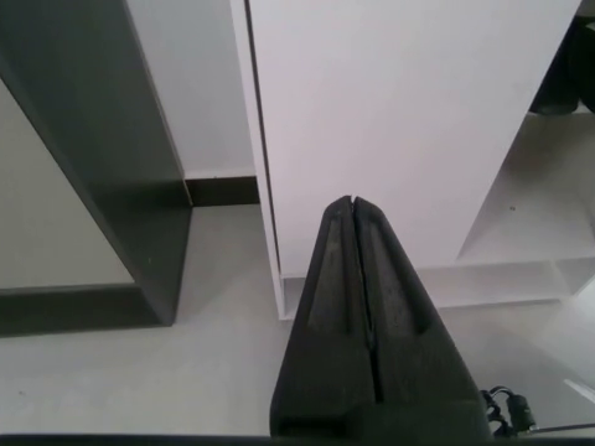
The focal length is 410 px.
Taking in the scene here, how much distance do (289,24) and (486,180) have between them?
0.24 metres

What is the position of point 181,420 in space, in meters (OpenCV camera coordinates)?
(-0.145, 0.249, 0.515)

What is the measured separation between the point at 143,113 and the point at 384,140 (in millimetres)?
313

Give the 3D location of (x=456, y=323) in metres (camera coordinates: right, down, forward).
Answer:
(0.240, 0.152, 0.594)

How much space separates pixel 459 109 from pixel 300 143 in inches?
5.22

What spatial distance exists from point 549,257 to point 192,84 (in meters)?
0.52

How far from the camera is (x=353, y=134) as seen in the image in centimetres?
33.9

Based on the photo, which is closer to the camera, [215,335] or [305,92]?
[305,92]

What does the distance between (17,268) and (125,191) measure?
5.62 inches

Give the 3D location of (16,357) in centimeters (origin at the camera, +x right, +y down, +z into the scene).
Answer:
(-38.0, 18.3, 56.7)

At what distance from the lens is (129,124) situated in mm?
469

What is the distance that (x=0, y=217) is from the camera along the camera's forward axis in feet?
1.29

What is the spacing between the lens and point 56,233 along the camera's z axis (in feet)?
1.36

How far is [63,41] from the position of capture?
13.64 inches

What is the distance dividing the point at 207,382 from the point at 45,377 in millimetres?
215

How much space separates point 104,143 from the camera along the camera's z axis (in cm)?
41.1

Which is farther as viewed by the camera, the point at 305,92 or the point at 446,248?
the point at 446,248

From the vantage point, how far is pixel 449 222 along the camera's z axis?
43.8 centimetres

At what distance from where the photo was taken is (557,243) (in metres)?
0.52

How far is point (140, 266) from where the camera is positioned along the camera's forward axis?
0.48 metres
